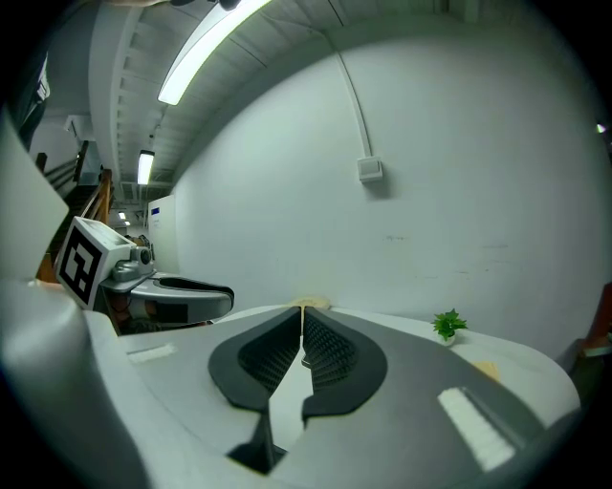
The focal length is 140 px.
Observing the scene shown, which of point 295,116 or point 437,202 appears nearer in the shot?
point 437,202

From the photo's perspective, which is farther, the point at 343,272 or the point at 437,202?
the point at 343,272

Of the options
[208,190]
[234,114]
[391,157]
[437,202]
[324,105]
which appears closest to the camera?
[437,202]

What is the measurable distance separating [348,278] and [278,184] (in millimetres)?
599

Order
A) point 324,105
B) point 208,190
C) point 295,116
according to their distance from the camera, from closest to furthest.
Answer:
1. point 324,105
2. point 295,116
3. point 208,190

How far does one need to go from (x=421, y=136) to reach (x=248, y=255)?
3.700ft

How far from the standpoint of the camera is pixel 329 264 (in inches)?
25.44

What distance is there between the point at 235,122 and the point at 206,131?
2.431 ft

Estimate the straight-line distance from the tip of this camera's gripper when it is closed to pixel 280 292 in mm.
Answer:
773

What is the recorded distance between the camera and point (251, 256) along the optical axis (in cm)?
93.1

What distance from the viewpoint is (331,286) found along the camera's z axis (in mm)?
649

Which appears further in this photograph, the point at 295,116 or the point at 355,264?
the point at 295,116

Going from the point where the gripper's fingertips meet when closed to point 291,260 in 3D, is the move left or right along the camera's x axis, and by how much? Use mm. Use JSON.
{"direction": "left", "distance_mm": 72}

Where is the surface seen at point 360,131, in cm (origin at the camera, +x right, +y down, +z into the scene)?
(23.2, -45.7, 50.3)

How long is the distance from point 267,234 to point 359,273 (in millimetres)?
547

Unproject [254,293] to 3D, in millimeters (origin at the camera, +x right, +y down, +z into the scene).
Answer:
(-362, 384, 951)

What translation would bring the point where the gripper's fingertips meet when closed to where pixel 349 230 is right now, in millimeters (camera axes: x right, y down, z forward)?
(188, -90, 480)

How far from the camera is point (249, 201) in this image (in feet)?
2.948

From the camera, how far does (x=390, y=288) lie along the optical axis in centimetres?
51.4

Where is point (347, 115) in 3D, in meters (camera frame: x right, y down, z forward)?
(0.191, -0.573, 0.527)

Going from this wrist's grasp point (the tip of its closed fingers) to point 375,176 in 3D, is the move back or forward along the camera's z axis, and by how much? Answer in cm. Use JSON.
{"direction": "forward", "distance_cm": 36.6}

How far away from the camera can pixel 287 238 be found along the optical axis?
0.757 m

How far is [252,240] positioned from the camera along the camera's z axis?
35.61 inches

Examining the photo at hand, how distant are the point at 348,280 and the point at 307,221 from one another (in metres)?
0.332

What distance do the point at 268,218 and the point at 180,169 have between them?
7.827ft

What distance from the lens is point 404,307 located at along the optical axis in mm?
484

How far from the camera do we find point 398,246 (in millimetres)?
493
